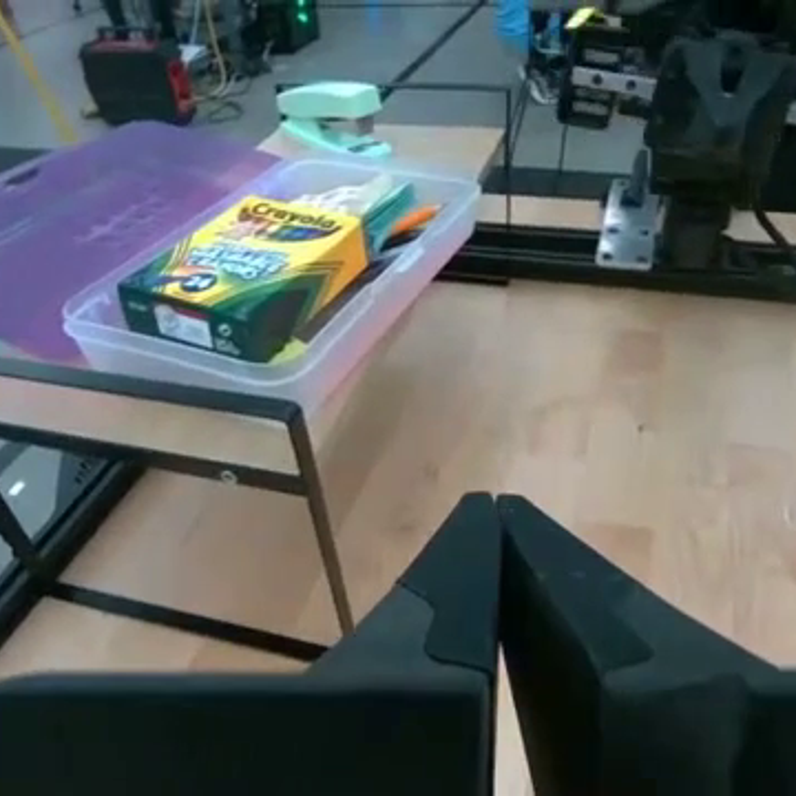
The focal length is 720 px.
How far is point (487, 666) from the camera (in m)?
0.06
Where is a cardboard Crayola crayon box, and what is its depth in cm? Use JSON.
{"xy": [233, 295], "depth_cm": 30.5}
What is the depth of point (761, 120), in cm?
40.7
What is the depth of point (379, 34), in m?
4.72
